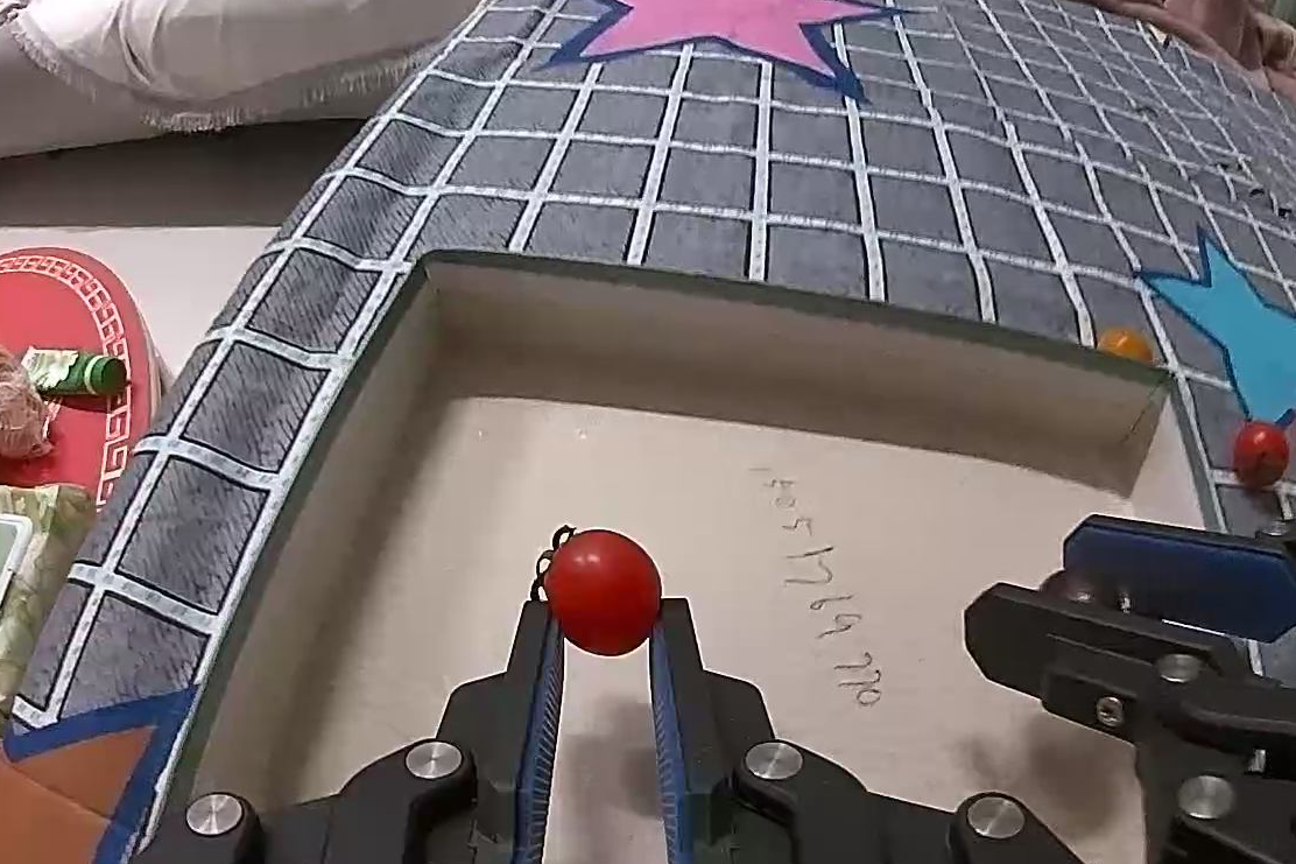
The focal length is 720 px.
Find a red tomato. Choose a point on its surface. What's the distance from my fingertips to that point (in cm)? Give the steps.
Where the fingertips would meet: pixel (607, 625), depth ~ 13.1 cm
Red tomato: pixel (603, 591), depth ~ 11.2 cm
Forward = object depth - fingertip depth = 11.2 - 13.1 = -1.9 cm
Right of the fingertips ~ -0.1 cm
Down from the fingertips ~ -1.0 cm
Distance = sqrt(forward**2 + right**2 + down**2) = sqrt((-1.9)**2 + (-0.1)**2 + (-1.0)**2) = 2.1 cm
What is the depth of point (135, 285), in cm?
105.3
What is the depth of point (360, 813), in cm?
6.8
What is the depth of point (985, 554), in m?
0.157
